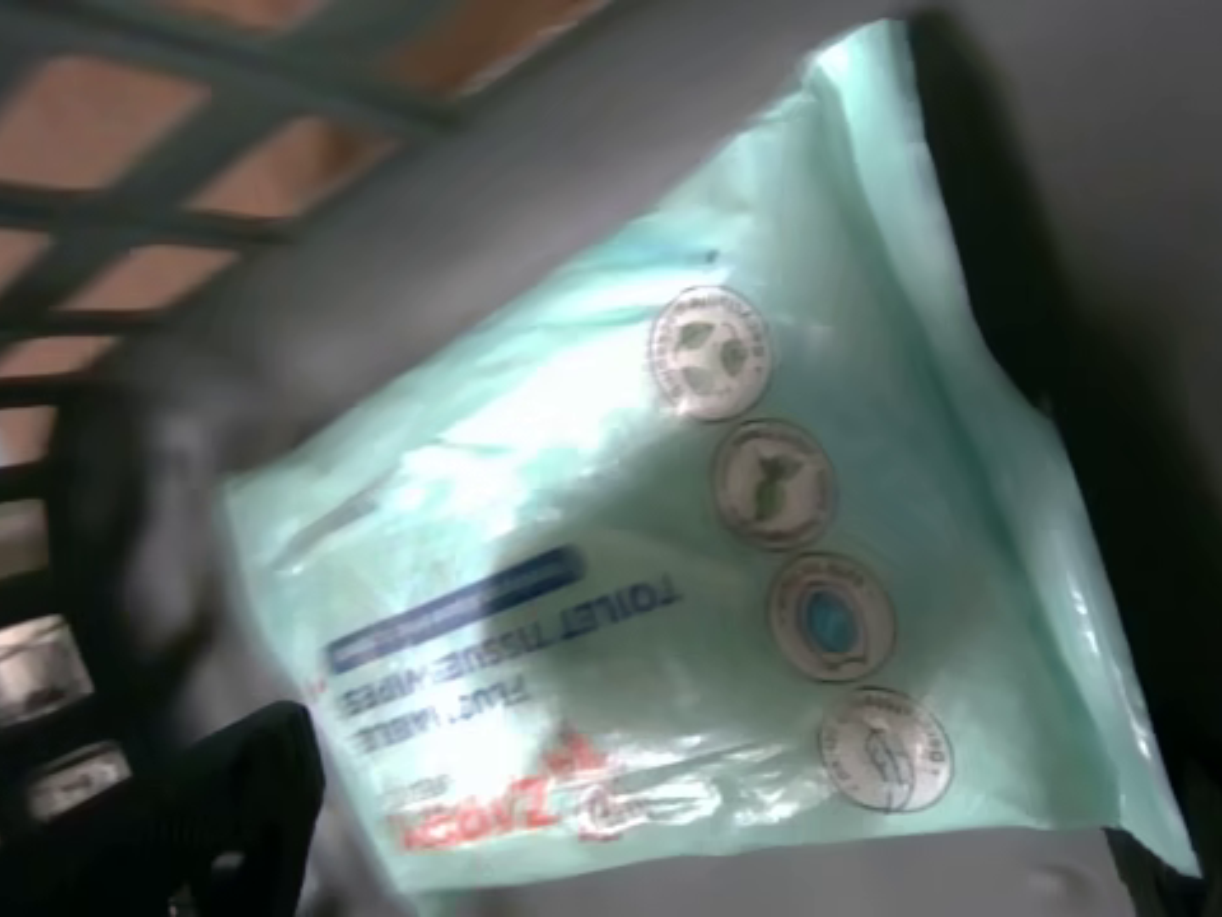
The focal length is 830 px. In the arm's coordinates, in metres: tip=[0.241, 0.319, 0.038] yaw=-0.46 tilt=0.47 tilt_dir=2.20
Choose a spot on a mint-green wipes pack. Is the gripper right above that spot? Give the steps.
Mint-green wipes pack: pixel (675, 584)
Where the gripper would land: (721, 723)
Offset right in the image ~ -0.007 m
Offset up in the image ~ 0.017 m
Image right, in the arm's axes = (cos(yaw), sin(yaw)) = (cos(-0.46), sin(-0.46)) = (0.896, -0.444)
Image up, in the arm's axes = (-sin(yaw), cos(yaw)) = (0.444, 0.896)
Move = offset right * image right + offset up * image up = -0.007 * (0.896, -0.444) + 0.017 * (0.444, 0.896) = (0.001, 0.018) m
New position = tip + move = (0.241, 0.319) + (0.001, 0.018) = (0.242, 0.337) m
Length of the move = sqrt(0.001**2 + 0.018**2) = 0.018 m
Lined up (within 0.02 m)? 0.018 < 0.02, so yes
